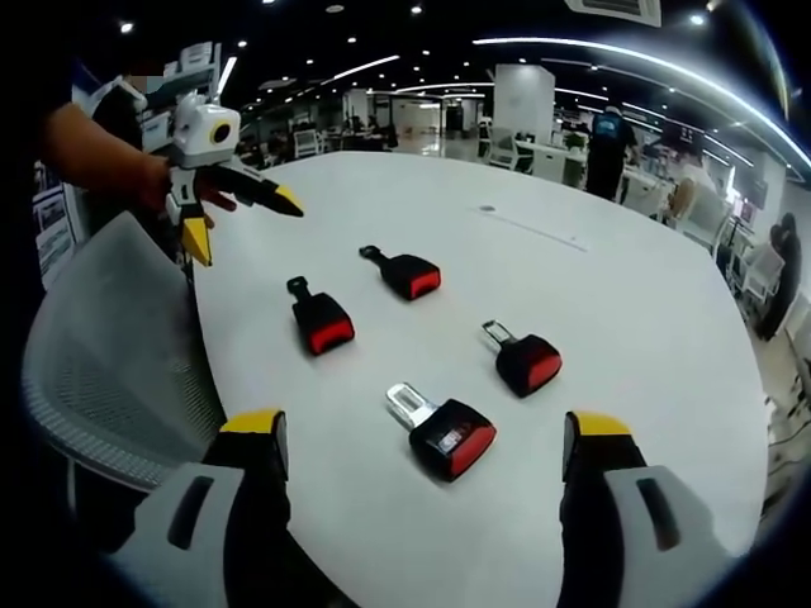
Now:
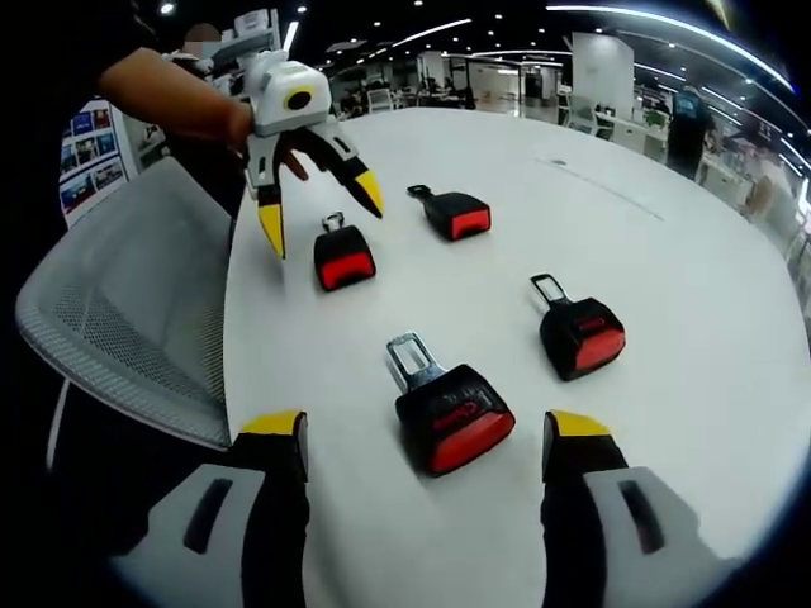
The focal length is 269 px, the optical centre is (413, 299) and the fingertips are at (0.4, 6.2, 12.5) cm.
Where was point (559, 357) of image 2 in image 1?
[514, 381]
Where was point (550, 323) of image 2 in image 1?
[503, 358]
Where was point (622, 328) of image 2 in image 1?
[558, 353]
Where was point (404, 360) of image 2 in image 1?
[402, 403]
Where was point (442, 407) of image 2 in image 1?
[444, 430]
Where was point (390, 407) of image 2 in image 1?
[403, 439]
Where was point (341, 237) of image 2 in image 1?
[316, 305]
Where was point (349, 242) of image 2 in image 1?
[326, 310]
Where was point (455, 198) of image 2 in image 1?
[407, 260]
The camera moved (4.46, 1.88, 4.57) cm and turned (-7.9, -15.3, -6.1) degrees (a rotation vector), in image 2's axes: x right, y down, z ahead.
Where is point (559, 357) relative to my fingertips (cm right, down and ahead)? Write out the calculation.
Same point in image 1: (514, 381)
Lens distortion: too large to triangulate
Depth by eye ≈ 14.6 cm
Right of the camera ≈ 9.0 cm
Down from the camera ≈ 3.6 cm
From the fingertips = (right, down, depth) − fingertips = (9.0, 3.6, 14.6) − (0.4, 6.2, 12.5) = (8.6, -2.6, 2.1) cm
Is that point where the fingertips would close? no
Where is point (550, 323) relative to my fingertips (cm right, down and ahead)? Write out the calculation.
Same point in image 1: (503, 358)
Lens distortion: too large to triangulate
Depth by eye ≈ 15.5 cm
Right of the camera ≈ 8.7 cm
Down from the camera ≈ 1.5 cm
From the fingertips = (right, down, depth) − fingertips = (8.7, 1.5, 15.5) − (0.4, 6.2, 12.5) = (8.3, -4.7, 3.0) cm
Is that point where the fingertips would close? no
